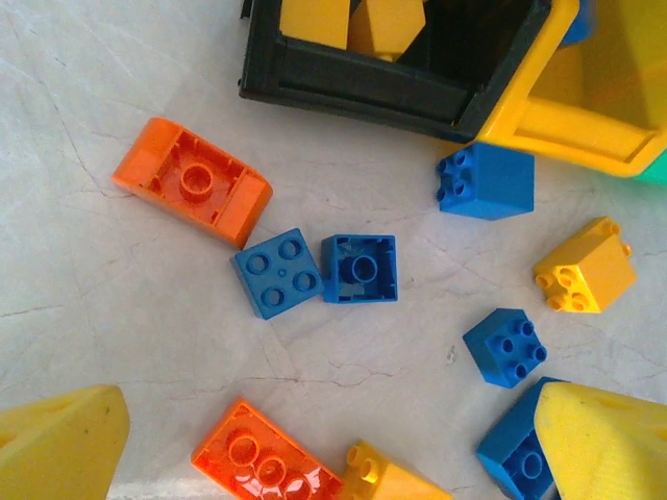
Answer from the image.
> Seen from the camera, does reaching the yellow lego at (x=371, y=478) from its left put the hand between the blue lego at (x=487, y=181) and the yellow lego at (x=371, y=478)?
no
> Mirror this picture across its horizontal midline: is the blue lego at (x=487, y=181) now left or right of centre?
right
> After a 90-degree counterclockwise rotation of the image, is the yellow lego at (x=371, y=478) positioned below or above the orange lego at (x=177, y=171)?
above
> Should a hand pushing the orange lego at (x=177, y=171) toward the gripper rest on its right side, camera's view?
no
